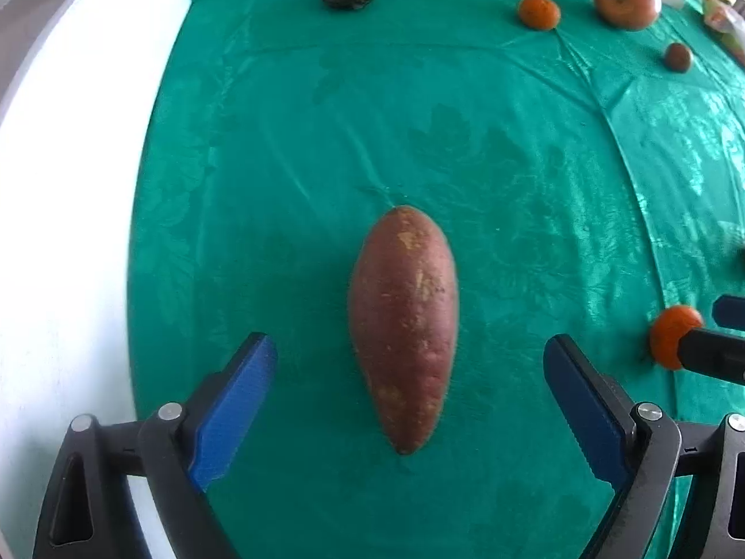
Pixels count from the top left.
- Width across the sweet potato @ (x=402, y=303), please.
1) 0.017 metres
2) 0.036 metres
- 2)
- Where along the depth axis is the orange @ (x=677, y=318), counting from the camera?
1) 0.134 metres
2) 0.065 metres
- 1)
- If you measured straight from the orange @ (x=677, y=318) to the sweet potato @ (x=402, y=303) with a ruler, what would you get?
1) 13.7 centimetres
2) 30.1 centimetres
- 1)
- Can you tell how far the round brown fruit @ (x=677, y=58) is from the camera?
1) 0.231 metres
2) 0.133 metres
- 1)
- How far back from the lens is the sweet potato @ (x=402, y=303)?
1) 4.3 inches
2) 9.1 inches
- 1)
